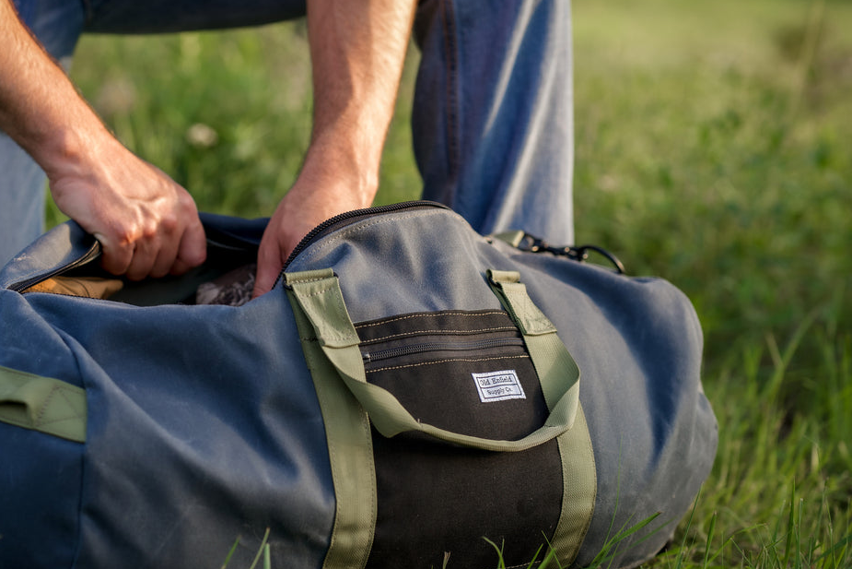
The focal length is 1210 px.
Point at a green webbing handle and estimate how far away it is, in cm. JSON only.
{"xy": [386, 402], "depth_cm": 81.6}
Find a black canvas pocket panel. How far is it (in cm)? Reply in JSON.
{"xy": [453, 479], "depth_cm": 84.6}
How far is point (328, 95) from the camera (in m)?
1.11
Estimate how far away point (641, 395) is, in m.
0.96
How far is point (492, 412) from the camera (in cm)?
86.8
